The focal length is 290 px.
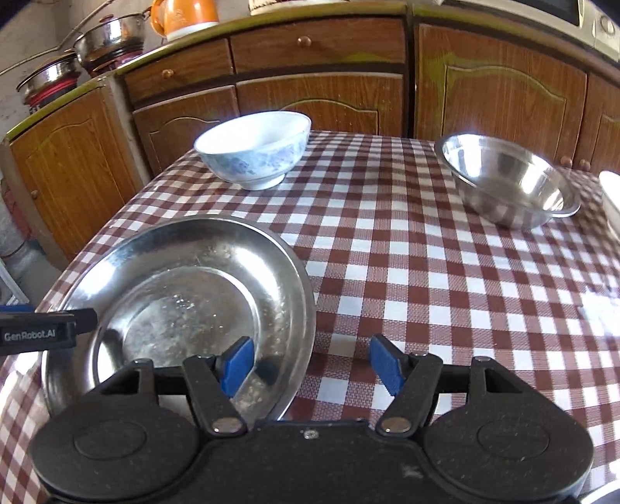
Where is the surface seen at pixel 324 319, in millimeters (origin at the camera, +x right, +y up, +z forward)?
(9, -32, 189)

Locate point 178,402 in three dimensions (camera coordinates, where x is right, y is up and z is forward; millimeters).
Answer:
(-73, -73, 137)

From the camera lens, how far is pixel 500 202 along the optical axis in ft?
0.68

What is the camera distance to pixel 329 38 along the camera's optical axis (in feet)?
1.40

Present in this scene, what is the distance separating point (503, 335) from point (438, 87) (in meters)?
0.49

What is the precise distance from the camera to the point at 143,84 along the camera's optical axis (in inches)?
22.60

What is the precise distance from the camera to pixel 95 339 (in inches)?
7.18

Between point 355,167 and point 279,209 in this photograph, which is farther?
point 355,167

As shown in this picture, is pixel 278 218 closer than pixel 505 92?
Yes

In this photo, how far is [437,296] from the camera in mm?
191

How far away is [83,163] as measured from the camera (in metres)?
0.64

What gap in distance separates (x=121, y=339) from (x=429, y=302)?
0.765ft

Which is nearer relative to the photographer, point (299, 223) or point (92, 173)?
point (299, 223)

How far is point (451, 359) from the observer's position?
157mm

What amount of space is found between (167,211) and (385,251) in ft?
0.82

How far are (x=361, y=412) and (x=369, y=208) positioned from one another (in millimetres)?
189

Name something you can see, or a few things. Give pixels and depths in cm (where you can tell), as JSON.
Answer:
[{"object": "white dish", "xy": [611, 194]}, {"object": "whole steel bowl", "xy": [508, 180], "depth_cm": 26.7}, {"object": "patterned bowl", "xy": [254, 149], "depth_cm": 24.5}]

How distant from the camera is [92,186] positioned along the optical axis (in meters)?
0.70
